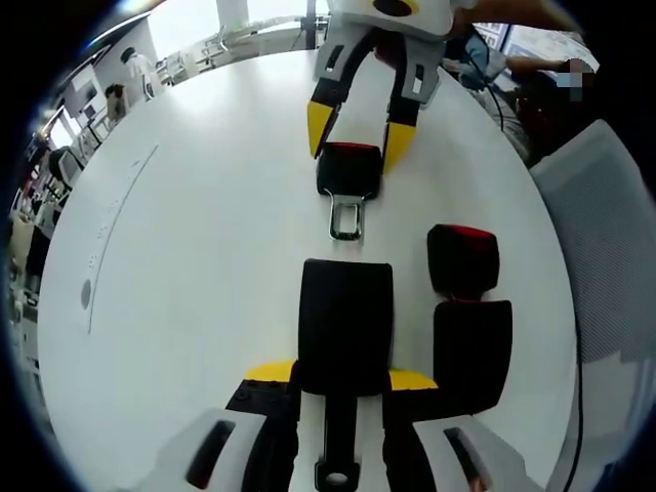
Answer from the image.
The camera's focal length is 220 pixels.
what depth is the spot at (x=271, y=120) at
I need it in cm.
~21.3cm
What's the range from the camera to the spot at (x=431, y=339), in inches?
~5.2in
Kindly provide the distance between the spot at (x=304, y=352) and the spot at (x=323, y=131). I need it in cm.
~16.2cm
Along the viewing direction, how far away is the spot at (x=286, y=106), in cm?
~22.7cm
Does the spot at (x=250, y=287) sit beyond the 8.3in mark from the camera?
no
